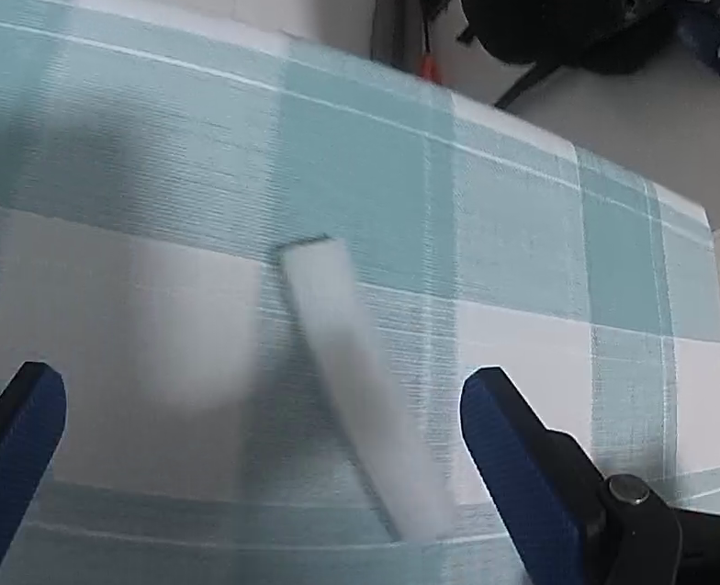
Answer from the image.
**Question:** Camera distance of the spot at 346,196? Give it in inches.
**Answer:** 7.2 inches

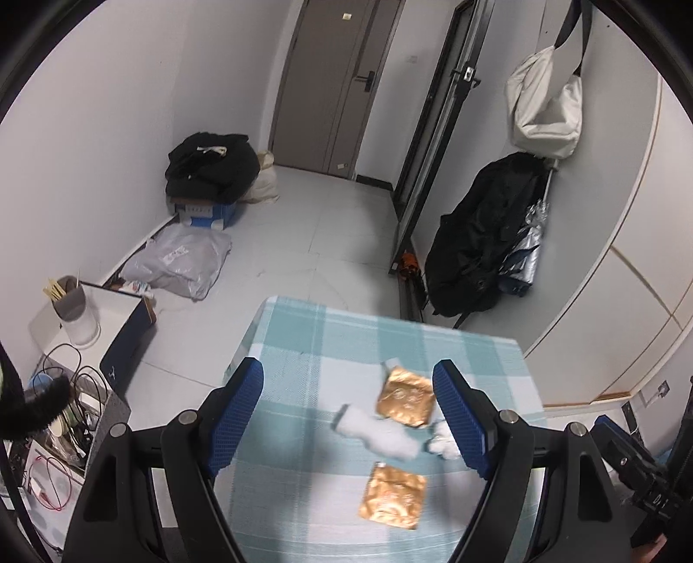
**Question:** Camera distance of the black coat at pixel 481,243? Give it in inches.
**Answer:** 21.0 inches

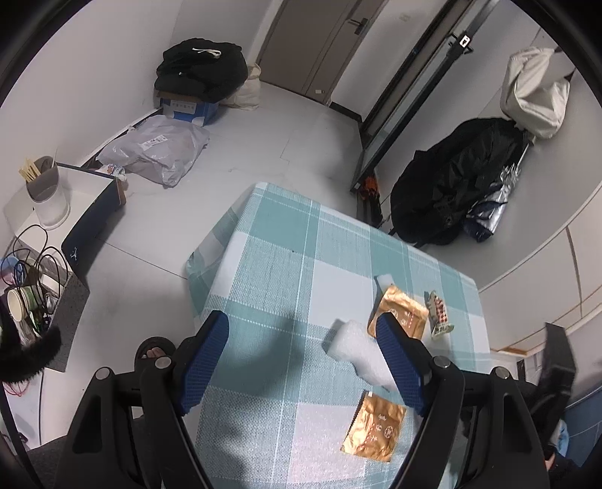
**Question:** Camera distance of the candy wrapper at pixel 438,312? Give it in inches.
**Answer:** 9.9 inches

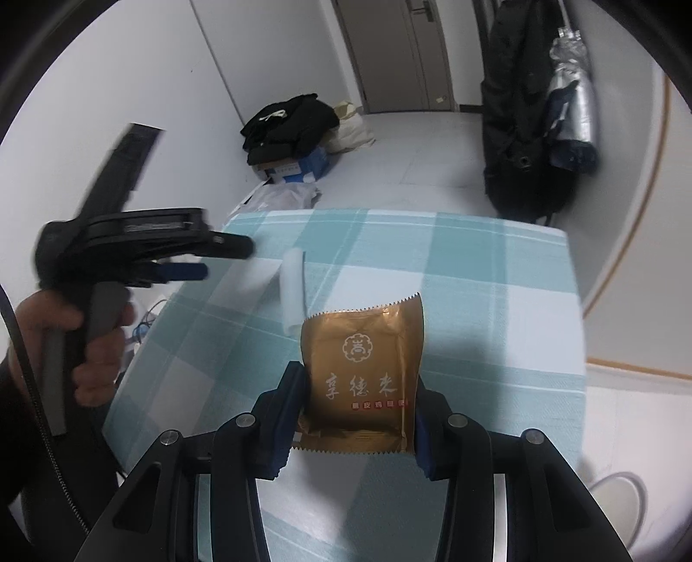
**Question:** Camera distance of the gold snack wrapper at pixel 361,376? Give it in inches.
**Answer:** 4.0 inches

